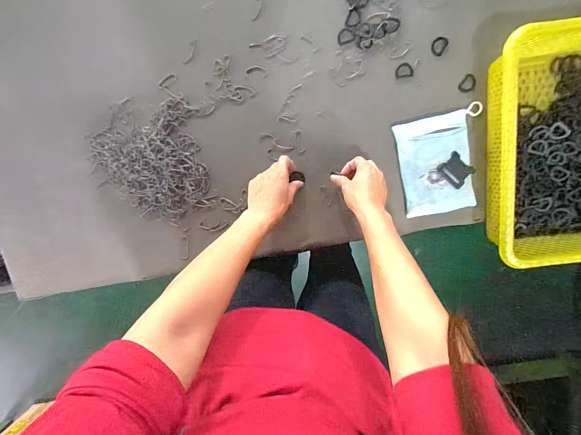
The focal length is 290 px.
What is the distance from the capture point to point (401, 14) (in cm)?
48.0

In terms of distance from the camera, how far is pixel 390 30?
479mm

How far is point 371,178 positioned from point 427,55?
0.24m

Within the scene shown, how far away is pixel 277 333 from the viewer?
0.38 m

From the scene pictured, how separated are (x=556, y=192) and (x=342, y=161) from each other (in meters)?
0.38

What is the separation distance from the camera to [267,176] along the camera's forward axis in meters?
0.47

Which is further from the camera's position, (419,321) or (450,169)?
(450,169)

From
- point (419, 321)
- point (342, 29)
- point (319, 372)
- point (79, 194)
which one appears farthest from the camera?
point (79, 194)

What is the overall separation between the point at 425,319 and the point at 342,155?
31.9cm

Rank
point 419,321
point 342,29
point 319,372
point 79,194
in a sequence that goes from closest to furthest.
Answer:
1. point 419,321
2. point 319,372
3. point 342,29
4. point 79,194

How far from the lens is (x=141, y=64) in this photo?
0.52 metres

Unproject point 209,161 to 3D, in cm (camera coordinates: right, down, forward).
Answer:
(-14.7, -10.2, 52.8)

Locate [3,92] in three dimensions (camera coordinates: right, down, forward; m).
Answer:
(-0.502, -0.219, 0.510)

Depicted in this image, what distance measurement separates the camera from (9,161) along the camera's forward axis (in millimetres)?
524

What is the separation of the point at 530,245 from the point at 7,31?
97.4 cm

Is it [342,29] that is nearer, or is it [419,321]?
[419,321]

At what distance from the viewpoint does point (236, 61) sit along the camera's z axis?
0.50m

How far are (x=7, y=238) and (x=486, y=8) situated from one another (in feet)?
3.14

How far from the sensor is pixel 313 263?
2.291ft

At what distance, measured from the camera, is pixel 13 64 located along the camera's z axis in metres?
0.51

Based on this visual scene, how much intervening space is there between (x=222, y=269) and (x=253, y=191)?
0.17 m

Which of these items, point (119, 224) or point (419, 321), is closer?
point (419, 321)

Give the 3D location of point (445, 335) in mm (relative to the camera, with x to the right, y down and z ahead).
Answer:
(143, 108, 269)
